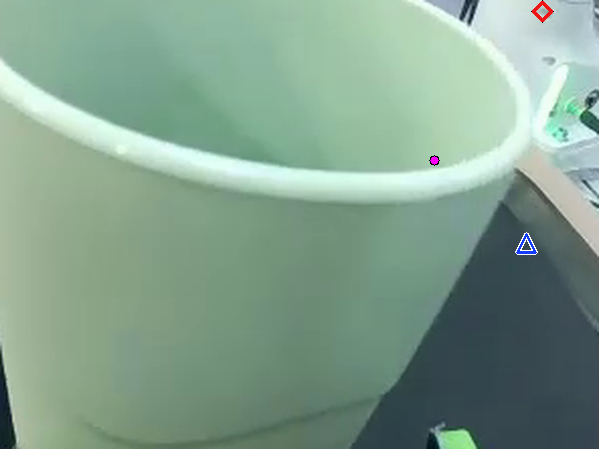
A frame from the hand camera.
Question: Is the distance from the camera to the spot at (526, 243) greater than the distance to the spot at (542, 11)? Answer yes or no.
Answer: no

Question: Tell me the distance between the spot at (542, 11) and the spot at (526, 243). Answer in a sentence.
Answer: A string stretched from the spot at (542, 11) to the spot at (526, 243) would measure 36.8 centimetres.

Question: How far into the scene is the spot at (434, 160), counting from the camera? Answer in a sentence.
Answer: Along the camera's viewing axis, the spot at (434, 160) is 11.0 centimetres out.

